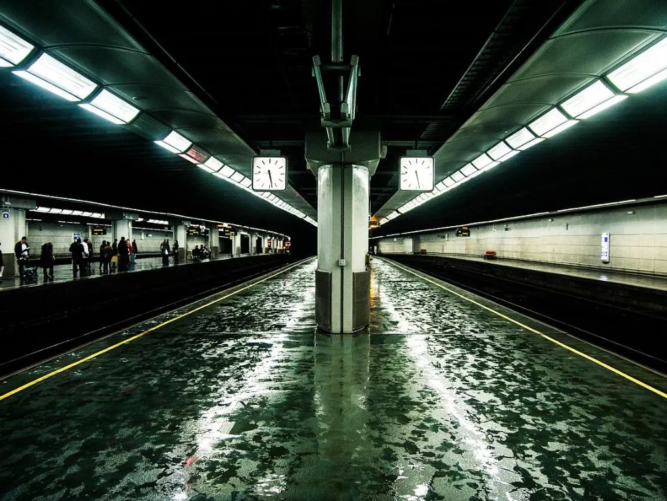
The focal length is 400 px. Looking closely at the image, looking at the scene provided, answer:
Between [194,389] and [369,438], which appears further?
[194,389]

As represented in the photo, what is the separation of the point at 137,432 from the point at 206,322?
592cm

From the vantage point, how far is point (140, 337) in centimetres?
809

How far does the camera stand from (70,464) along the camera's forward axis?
333 centimetres

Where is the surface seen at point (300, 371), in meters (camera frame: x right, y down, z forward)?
(-0.47, 1.74, 5.78)

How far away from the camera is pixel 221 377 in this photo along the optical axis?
5551mm

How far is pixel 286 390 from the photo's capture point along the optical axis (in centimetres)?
500

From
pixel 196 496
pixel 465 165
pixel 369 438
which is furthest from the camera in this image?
pixel 465 165

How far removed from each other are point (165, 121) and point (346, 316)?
5328 millimetres

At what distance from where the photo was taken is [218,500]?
2865 mm

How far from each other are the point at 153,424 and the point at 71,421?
0.87m

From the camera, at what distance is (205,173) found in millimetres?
15240

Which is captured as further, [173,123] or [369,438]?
[173,123]

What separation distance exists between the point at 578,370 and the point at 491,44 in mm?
4886

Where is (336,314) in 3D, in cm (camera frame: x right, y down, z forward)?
(7, 135, 848)

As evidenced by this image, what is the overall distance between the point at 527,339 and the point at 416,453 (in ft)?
18.1

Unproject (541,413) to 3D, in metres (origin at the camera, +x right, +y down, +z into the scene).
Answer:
(2.25, 1.76, 4.35)

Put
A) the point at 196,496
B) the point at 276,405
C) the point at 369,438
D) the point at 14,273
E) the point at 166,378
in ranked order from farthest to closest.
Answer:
the point at 14,273, the point at 166,378, the point at 276,405, the point at 369,438, the point at 196,496

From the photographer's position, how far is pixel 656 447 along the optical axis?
359 cm

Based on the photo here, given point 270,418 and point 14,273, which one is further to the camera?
point 14,273

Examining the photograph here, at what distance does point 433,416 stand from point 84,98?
6.47m

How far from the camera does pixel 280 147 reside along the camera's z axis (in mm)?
12481

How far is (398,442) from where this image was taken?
3680 mm
